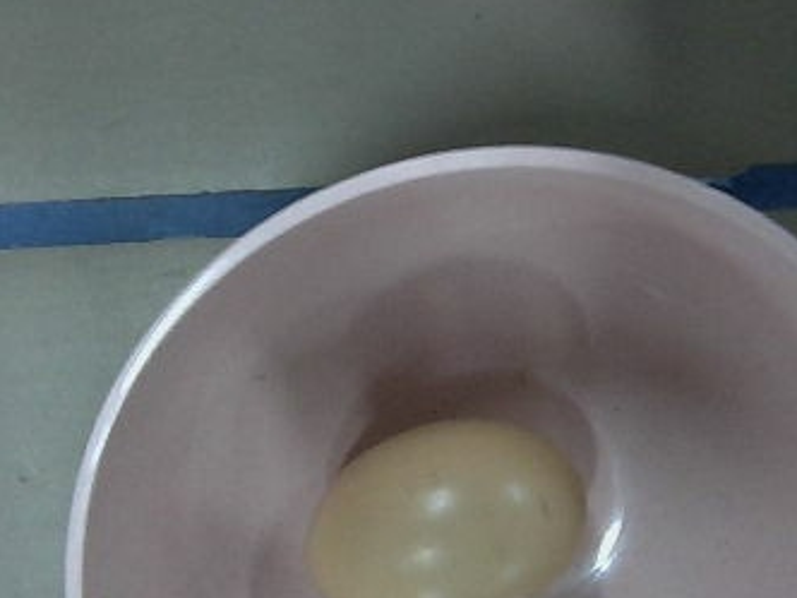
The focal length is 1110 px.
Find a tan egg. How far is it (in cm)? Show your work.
Position in the image: (447, 527)
Opposite edges: (313, 528), (582, 528)
Apparent span = 582 - 313 = 269 px
Real span ≈ 5.5 cm
Distance = focal length · real span / apparent span = 1110 · 5.5 / 269 = 22.7 cm
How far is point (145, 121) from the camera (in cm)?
24.1
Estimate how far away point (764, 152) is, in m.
0.241
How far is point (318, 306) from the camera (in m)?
0.222
